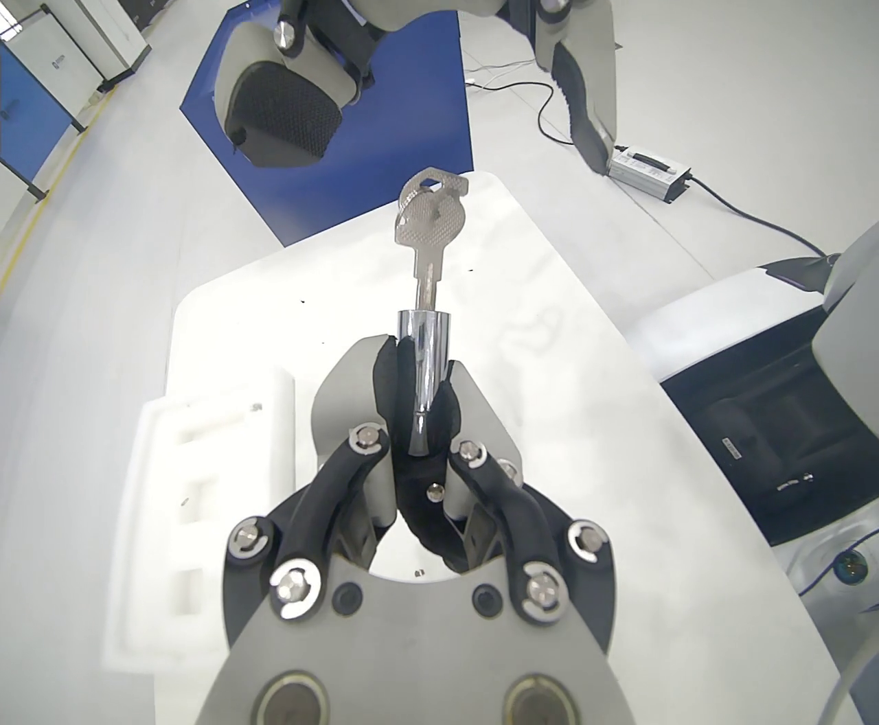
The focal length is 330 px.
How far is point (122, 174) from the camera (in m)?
2.473
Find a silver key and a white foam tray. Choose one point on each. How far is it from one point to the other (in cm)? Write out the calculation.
Silver key: pixel (430, 219), depth ≈ 11.8 cm
White foam tray: pixel (158, 480), depth ≈ 37.1 cm
Difference across the image ≈ 36.3 cm
Depth difference = 37.1 − 11.8 = 25.3 cm
Straight-line distance = √(difference across the image² + depth difference²) = √(36.3² + 25.3²) = 44.2 cm
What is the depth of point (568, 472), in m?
0.311
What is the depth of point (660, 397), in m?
0.320
